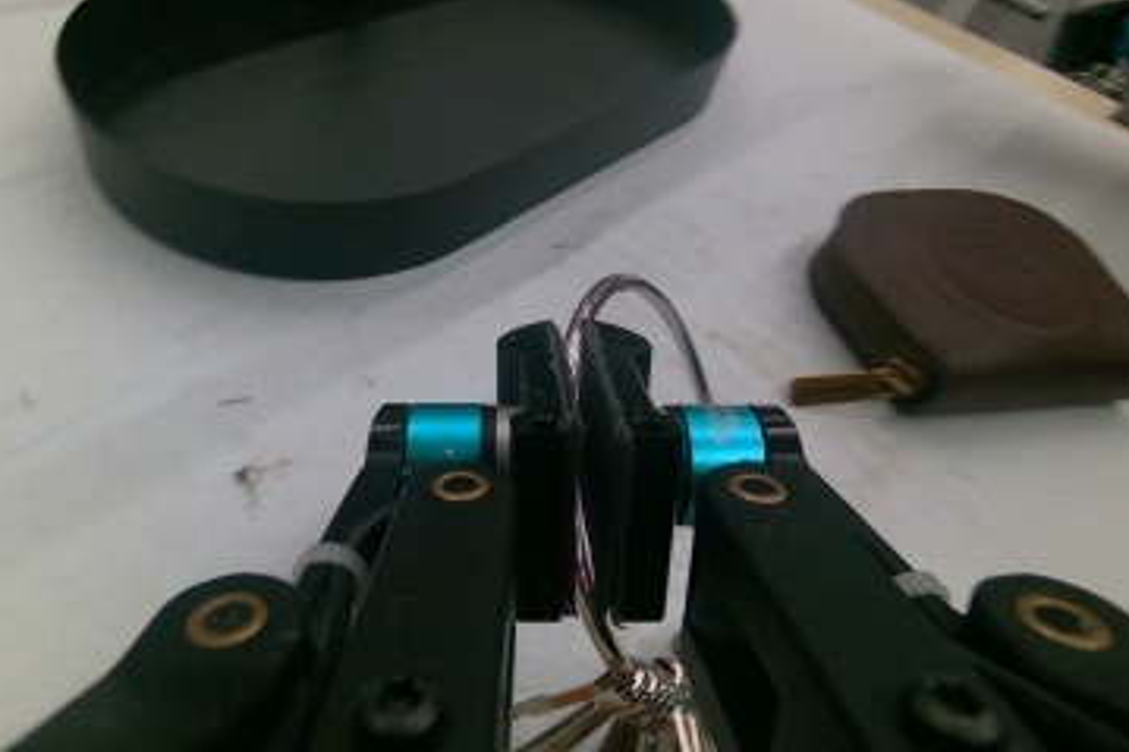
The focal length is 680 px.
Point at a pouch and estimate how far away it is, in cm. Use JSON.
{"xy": [989, 303], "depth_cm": 21.6}
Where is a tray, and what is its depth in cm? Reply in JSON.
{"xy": [391, 202], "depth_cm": 19.1}
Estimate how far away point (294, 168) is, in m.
0.235
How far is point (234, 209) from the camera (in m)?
0.183
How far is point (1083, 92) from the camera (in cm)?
44.3
